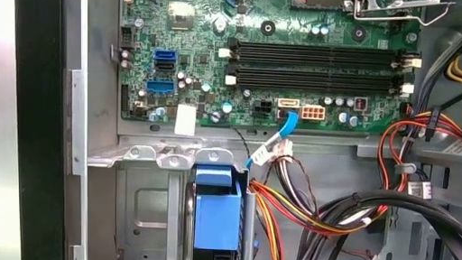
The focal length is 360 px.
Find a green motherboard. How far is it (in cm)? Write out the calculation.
Pixel: (249, 37)
Endpoints: (121, 36), (417, 43)
Apparent size = sqrt((417 - 121)^2 + (43 - 36)^2) = 296 px
Actual size: about 24.5 cm
Distance = focal length * actual size / apparent size = 360 * 24.5 / 296 = 29.8 cm
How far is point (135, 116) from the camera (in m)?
0.301
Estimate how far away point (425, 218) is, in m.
0.246
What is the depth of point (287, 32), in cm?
29.4
